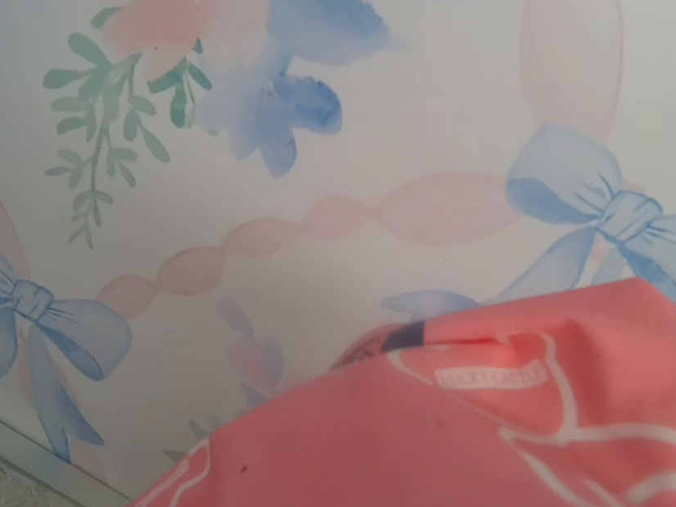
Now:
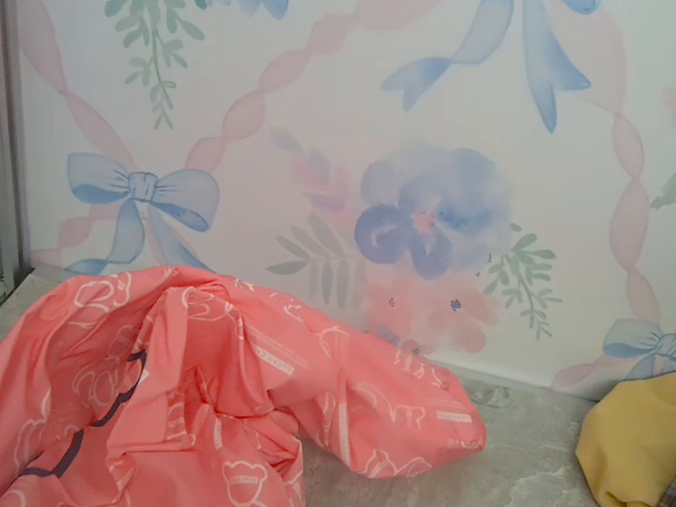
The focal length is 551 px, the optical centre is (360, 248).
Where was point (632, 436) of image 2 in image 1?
out of view
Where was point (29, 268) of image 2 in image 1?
out of view
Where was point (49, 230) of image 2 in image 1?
out of view
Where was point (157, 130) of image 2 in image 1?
[70, 243]
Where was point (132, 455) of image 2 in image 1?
out of view
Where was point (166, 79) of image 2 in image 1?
[101, 189]
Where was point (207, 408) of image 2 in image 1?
out of view
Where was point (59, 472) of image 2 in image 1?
out of view
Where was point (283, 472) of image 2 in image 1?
out of view
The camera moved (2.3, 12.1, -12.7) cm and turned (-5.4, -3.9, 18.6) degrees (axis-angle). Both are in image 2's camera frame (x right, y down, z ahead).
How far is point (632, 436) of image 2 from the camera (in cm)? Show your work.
Same point in image 1: out of view, so can't triangulate
Depth ≈ 51.6 cm
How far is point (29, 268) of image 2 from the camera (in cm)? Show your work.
Same point in image 1: out of view, so can't triangulate
Depth ≈ 56.8 cm
